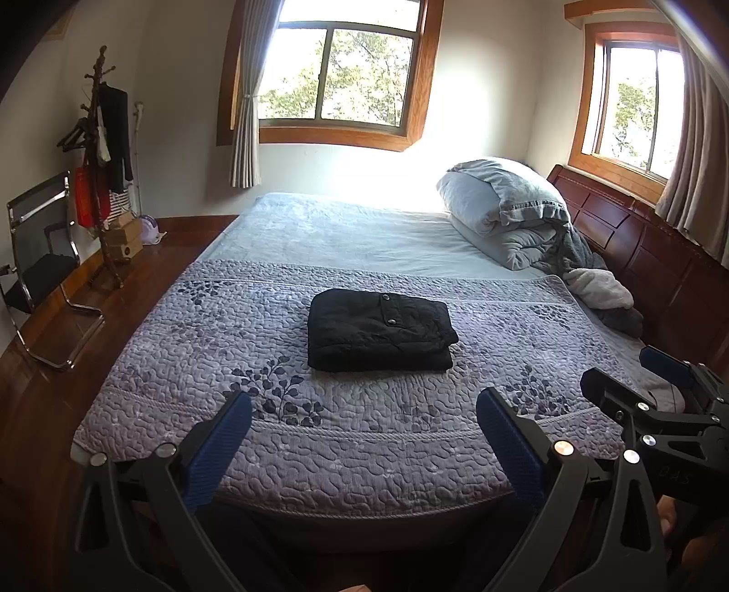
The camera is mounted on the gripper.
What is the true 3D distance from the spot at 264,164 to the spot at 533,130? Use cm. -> ~237.7 cm.
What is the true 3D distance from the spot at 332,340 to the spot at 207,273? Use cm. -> ~56.5 cm.
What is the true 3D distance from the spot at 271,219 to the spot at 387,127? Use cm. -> ~139.2 cm.
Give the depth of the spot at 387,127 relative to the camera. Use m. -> ~1.932 m.
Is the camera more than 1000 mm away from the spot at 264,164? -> Yep.
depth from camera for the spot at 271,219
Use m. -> ~1.276 m.
